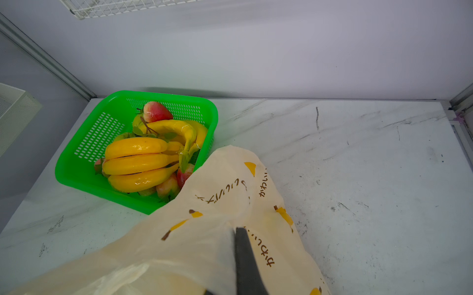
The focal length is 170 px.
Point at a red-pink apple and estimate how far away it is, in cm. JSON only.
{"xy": [156, 112], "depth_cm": 42.9}
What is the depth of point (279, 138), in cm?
43.1
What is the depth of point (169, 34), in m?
0.41
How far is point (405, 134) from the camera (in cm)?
38.0
